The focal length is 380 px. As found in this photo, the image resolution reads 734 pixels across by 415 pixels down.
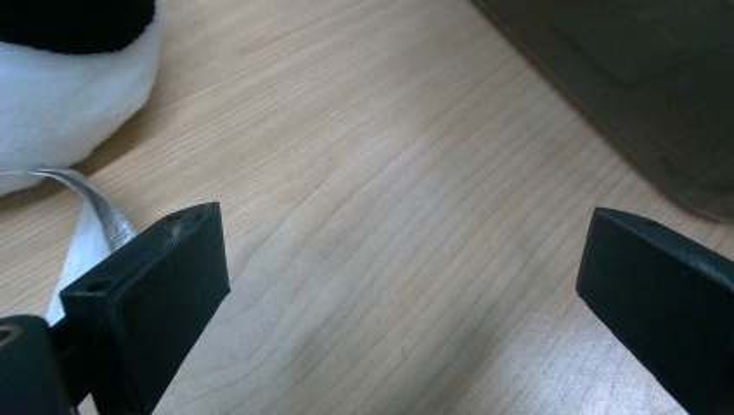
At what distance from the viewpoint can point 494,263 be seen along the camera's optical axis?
13.6 centimetres

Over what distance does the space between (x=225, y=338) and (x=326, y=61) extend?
0.137 metres

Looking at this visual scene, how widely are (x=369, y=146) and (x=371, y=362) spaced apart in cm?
8.7

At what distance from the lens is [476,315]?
128 millimetres

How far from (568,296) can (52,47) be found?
18.6 cm

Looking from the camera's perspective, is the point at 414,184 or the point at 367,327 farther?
the point at 414,184

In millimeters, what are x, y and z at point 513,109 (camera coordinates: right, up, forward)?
(66, 45, 170)

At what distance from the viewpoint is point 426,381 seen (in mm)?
118

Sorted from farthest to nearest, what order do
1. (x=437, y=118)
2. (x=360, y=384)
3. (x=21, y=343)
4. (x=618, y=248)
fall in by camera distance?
1. (x=437, y=118)
2. (x=360, y=384)
3. (x=618, y=248)
4. (x=21, y=343)

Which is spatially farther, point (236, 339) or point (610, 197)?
point (610, 197)

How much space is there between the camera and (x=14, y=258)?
5.67 inches

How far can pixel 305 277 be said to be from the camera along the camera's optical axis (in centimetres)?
13.6

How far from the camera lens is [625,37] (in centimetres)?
18.5

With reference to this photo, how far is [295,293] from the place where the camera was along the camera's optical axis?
134 mm

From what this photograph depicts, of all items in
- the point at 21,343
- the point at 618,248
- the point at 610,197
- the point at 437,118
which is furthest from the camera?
the point at 437,118

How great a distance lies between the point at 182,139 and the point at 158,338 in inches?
4.94

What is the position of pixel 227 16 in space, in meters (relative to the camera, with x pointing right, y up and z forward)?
(-0.078, 0.108, 0.210)

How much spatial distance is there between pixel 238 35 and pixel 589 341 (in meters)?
0.213

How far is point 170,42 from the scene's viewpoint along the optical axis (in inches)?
7.93

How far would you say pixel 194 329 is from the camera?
0.253 feet

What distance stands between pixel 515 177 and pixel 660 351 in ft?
0.300

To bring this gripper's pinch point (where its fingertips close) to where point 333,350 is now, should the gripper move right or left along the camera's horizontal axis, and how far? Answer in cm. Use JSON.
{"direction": "left", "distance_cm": 2.1}

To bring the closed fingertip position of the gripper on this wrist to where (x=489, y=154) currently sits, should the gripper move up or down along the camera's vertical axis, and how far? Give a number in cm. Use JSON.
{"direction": "up", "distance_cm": 3.0}

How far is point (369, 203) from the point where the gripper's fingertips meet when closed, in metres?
0.038

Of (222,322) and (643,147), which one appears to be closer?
(222,322)

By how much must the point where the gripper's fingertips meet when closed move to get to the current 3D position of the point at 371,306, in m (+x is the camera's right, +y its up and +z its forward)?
(-0.008, -0.027, 0.017)

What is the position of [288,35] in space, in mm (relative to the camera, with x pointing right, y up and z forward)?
(-42, 92, 200)
